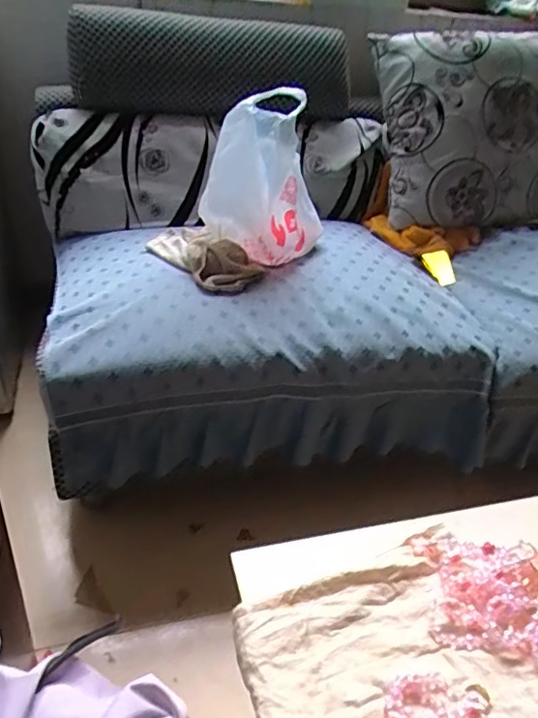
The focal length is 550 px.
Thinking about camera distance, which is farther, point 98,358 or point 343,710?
point 98,358

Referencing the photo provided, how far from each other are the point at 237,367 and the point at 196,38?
3.058 feet

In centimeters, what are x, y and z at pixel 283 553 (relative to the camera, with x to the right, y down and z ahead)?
(1.6, 20.3, 57.4)

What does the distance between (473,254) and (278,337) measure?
26.08 inches

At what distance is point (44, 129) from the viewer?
1289 millimetres

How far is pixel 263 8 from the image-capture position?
1.422m

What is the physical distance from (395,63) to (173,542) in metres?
1.299

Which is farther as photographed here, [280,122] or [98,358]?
[280,122]

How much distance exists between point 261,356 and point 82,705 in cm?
76.6

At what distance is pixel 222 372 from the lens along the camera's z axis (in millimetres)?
1028

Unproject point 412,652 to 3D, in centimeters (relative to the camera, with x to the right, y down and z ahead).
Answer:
(12.9, 26.3, 49.5)

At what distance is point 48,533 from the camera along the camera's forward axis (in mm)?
1280

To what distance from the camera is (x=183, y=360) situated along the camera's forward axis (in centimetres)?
100.7

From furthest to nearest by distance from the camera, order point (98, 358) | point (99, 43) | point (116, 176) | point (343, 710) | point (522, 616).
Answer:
1. point (116, 176)
2. point (99, 43)
3. point (98, 358)
4. point (522, 616)
5. point (343, 710)

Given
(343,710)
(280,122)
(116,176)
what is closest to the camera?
(343,710)

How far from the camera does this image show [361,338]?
3.611 feet

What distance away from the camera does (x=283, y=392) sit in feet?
3.498

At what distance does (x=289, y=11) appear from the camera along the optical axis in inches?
57.84

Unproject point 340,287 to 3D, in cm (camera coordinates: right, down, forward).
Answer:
(15.2, -15.2, 118.3)

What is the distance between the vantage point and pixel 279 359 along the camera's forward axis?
1041 mm

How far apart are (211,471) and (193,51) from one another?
1.084m

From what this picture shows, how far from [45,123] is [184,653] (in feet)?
3.843
